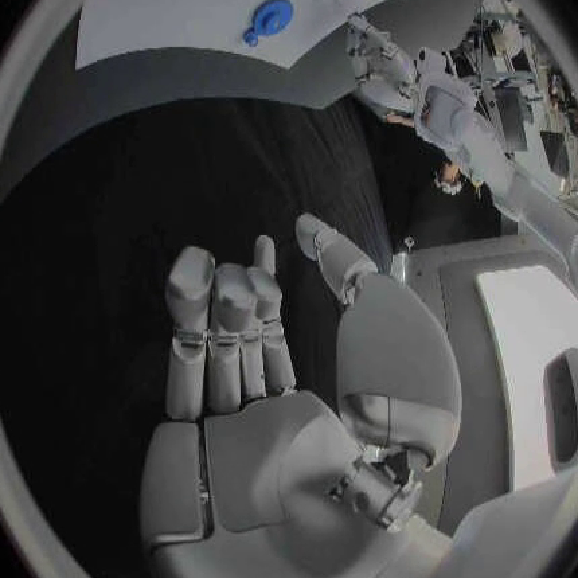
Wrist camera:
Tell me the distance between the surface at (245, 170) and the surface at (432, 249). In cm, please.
339.4 centimeters
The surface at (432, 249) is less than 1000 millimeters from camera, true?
Nope
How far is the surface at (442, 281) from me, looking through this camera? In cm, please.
205.5 centimeters
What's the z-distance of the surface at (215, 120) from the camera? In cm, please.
28.9 centimeters
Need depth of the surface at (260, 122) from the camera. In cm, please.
39.0 centimeters
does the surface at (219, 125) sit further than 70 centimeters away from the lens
Nope
